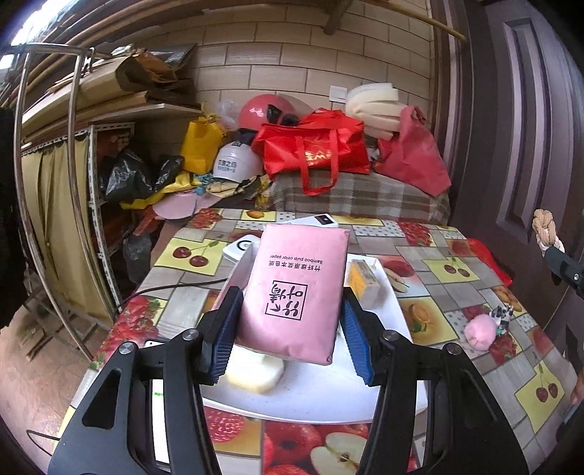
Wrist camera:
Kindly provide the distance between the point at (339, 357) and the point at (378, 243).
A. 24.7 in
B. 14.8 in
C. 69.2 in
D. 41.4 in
B. 14.8 in
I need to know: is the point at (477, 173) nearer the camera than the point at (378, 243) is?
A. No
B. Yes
A. No
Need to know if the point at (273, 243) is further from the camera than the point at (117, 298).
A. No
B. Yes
A. No
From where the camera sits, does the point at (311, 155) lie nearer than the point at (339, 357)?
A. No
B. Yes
A. No
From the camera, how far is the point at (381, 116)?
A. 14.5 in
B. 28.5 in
B. 28.5 in
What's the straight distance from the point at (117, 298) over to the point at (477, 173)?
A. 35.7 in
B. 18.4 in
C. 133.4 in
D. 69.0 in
D. 69.0 in
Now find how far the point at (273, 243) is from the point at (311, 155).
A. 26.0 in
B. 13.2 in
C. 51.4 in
A. 26.0 in
